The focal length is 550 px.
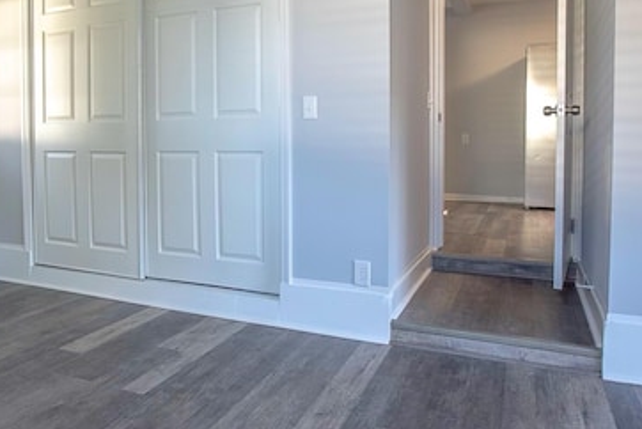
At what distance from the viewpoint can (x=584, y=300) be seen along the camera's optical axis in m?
3.14

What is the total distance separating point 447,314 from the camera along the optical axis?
2.96 m

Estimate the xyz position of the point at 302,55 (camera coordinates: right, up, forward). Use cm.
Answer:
(-10, 83, 277)

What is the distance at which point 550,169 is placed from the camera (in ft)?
21.4

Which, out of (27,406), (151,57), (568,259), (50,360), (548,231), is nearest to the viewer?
(27,406)

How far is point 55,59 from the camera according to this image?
11.2ft

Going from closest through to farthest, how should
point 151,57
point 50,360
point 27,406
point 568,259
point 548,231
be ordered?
point 27,406 → point 50,360 → point 151,57 → point 568,259 → point 548,231

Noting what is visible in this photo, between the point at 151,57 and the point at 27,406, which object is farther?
the point at 151,57

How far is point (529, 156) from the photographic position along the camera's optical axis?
21.9 ft

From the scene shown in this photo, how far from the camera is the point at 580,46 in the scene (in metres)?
3.60

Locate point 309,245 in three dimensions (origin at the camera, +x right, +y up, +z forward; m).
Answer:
(-0.07, -0.15, 2.89)

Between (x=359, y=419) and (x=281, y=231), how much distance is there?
3.73 feet

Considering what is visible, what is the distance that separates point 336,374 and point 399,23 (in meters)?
1.81

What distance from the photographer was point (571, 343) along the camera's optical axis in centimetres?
261

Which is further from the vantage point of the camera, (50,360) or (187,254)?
(187,254)

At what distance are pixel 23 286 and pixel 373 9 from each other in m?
2.93

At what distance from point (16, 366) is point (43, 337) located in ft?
1.18

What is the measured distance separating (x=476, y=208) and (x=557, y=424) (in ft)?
15.5

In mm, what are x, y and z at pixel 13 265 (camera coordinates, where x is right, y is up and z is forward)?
(-2199, -361, 3736)

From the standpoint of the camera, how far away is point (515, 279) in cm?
372

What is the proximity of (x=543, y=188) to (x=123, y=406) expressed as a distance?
5.68m

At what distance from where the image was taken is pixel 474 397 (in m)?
2.27

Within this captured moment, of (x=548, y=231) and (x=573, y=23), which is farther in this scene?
(x=548, y=231)
